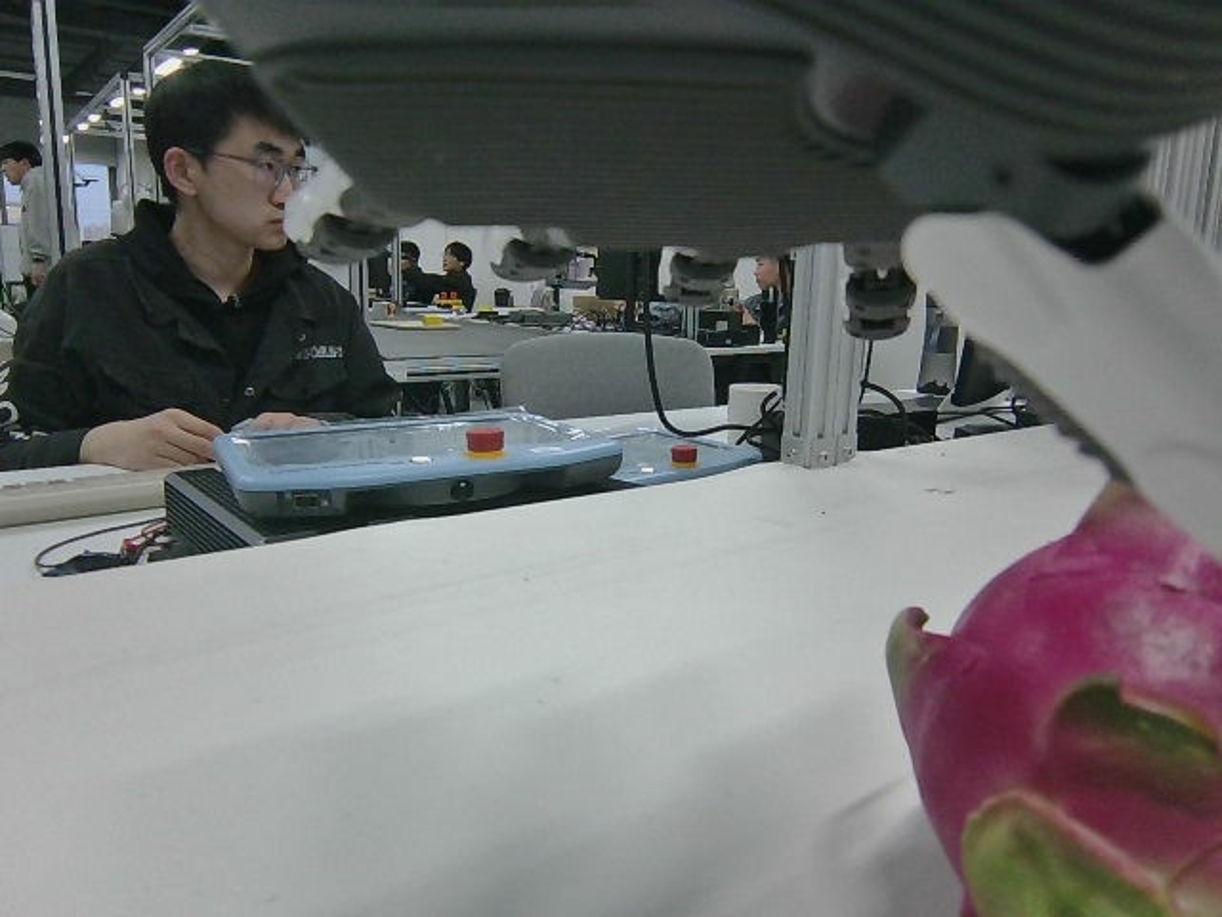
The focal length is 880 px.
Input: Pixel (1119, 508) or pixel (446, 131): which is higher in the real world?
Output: pixel (446, 131)
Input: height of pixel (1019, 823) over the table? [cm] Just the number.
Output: 5.4
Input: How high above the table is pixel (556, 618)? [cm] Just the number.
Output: 0.0
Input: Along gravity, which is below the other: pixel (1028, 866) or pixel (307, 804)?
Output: pixel (307, 804)
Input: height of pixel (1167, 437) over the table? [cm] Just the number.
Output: 14.8
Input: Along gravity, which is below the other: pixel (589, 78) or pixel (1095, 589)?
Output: pixel (1095, 589)
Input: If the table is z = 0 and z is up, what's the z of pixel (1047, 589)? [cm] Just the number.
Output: 9.2
